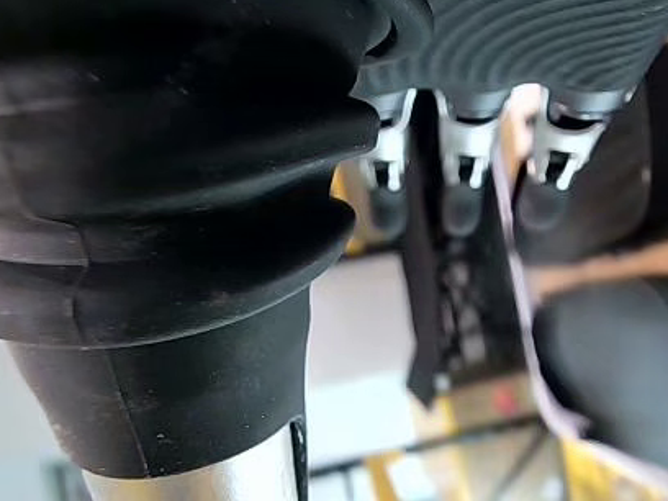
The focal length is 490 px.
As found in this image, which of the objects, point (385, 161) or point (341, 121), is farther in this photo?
point (385, 161)

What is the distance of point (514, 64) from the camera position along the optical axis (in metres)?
0.097

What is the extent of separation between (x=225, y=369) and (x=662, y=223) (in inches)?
12.82

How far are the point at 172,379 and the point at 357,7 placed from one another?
0.170ft

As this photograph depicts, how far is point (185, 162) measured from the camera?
5.3 centimetres

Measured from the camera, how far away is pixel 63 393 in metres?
0.066

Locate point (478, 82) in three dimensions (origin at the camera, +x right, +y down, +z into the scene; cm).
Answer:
(3.0, -3.5, 10.4)

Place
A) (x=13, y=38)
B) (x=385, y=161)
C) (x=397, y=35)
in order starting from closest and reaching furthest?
1. (x=13, y=38)
2. (x=397, y=35)
3. (x=385, y=161)

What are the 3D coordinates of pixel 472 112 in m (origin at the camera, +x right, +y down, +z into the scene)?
(0.038, -0.038, 0.135)

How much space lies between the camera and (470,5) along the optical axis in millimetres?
79

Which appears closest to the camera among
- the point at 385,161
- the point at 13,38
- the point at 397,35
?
the point at 13,38

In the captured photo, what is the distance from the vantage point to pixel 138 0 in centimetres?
5.0

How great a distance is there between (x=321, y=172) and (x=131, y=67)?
27 millimetres

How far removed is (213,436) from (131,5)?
0.051m

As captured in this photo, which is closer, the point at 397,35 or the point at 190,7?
the point at 190,7

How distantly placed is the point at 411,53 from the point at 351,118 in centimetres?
2.6

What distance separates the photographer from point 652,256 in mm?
308

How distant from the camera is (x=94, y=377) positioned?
6.3 centimetres

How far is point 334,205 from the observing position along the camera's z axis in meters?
0.074

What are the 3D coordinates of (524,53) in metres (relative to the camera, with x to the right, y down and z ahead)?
(0.036, -0.037, 0.094)

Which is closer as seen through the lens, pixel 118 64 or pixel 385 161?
pixel 118 64

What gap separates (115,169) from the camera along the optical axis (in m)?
0.052
